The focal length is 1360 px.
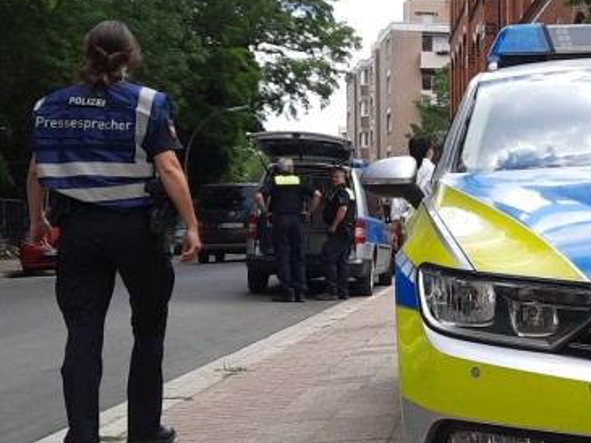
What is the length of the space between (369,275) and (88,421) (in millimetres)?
13198

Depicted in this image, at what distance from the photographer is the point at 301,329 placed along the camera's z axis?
41.4 feet

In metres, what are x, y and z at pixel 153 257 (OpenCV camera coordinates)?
(-0.62, 0.16, 5.94)

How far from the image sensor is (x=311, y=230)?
18740 mm

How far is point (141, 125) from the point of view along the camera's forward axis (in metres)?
5.84

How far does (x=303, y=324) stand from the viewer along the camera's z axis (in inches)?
523

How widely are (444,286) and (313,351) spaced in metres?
6.72

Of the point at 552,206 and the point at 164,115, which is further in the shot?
the point at 164,115

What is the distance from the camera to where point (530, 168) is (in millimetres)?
4620

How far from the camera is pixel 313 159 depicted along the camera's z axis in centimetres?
2015

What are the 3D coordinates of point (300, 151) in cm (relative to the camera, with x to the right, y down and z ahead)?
(8, -103, 1995)

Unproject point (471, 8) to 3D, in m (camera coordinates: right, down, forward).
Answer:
(7.65, -9.23, 58.51)

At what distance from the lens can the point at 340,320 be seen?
13.6 m

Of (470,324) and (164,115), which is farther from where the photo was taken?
(164,115)

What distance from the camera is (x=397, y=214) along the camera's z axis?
19.5 m

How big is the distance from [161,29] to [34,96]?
4.82 meters

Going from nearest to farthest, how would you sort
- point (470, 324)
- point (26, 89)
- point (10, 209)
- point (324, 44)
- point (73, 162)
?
point (470, 324) → point (73, 162) → point (26, 89) → point (10, 209) → point (324, 44)

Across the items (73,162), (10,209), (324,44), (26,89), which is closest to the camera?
(73,162)

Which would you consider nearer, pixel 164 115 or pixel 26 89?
pixel 164 115

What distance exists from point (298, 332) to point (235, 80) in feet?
116

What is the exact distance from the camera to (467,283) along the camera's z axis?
363 cm

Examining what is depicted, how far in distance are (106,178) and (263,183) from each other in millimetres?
12454

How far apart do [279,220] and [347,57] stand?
34893 mm
